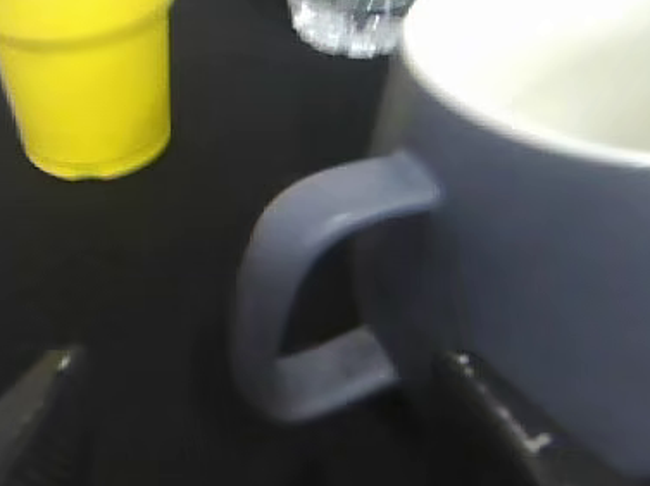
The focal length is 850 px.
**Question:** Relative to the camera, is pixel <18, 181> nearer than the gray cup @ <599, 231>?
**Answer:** No

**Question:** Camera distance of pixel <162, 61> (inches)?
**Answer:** About 9.7 inches from the camera.

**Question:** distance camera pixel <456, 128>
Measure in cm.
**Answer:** It's about 14.1 centimetres away.

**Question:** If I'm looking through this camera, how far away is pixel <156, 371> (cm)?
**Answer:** 19.5 centimetres from the camera.

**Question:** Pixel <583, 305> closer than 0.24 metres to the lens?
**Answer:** Yes

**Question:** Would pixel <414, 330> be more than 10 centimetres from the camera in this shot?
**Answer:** Yes

